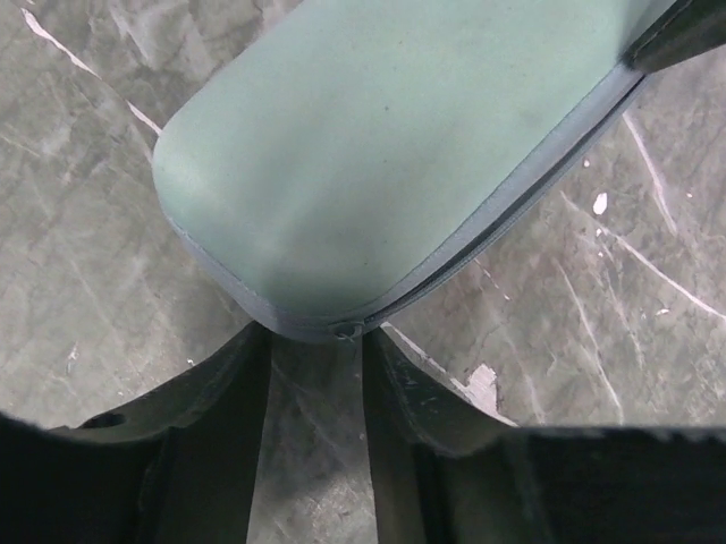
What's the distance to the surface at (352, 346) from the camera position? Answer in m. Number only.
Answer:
0.160
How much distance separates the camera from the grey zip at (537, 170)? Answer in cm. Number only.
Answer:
11.4
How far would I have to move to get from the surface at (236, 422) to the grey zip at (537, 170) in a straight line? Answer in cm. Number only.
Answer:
8.7
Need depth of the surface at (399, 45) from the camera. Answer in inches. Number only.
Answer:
4.1
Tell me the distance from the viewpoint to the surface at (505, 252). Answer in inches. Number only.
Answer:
6.8
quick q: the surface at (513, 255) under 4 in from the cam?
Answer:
no
